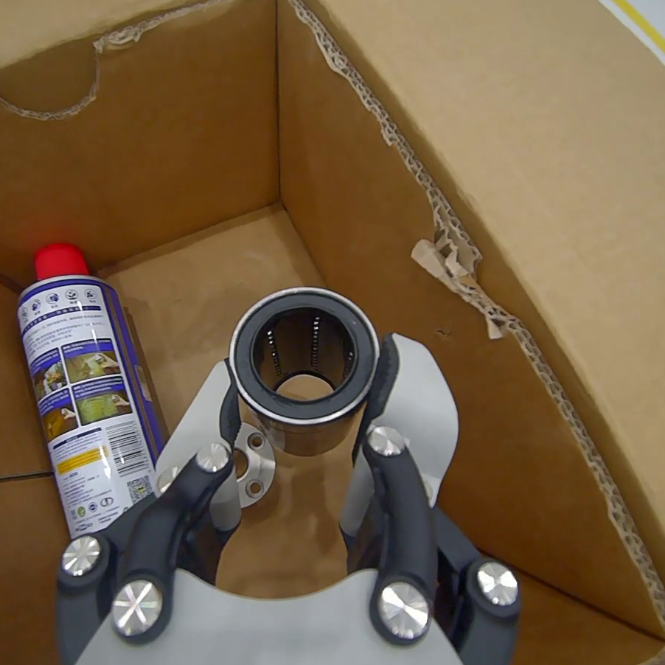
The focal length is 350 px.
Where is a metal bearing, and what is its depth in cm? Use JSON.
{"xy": [304, 337], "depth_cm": 13.2}
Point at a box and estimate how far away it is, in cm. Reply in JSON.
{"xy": [180, 138], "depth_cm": 20.3}
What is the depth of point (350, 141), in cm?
15.4
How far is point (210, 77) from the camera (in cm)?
17.7
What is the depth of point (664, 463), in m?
0.096
